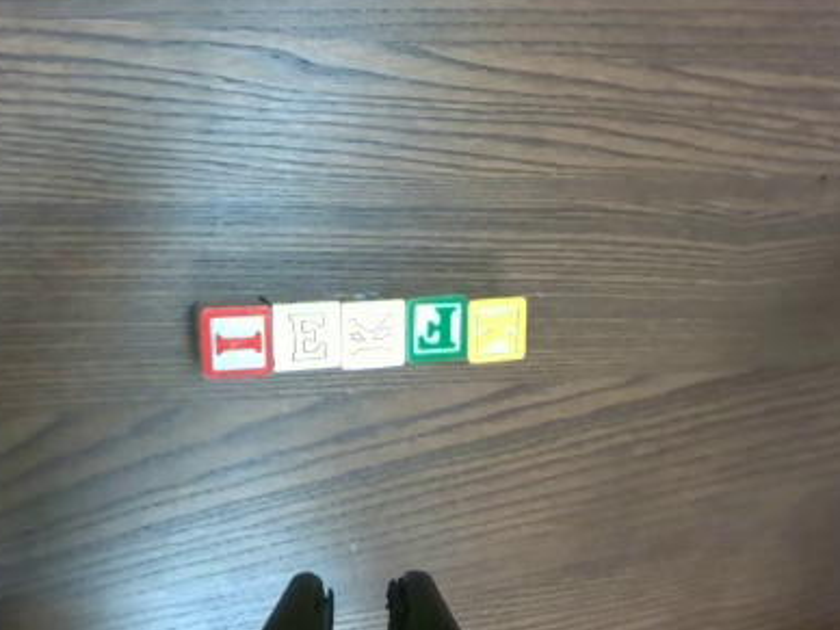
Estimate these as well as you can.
Operator: How far does the red-faced block @ 234,327 lie from the point of view of this shot?
(A) 0.604 metres (B) 0.295 metres (C) 0.070 metres (D) 0.144 metres
Robot: B
Operator: How far does the green-faced block @ 438,315 lie from the point of view of this shot?
(A) 0.484 metres (B) 0.319 metres
Robot: B
Operator: Hey, how wide's the red-faced block @ 234,327? Answer in m.
Robot: 0.028 metres
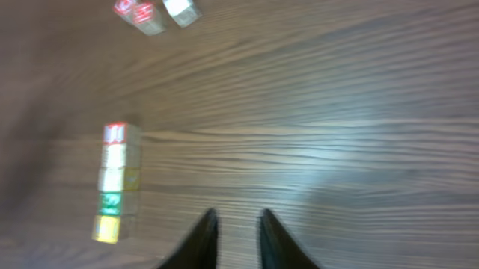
Operator: How far does the pale fish block @ 114,228 lie from the point of view of this shot?
(A) 0.299 metres (B) 0.101 metres (C) 0.515 metres (D) 0.174 metres
Robot: A
Operator: Hey, how wide's the pale fish block @ 114,228?
(A) 0.032 metres (B) 0.067 metres (C) 0.142 metres
Robot: A
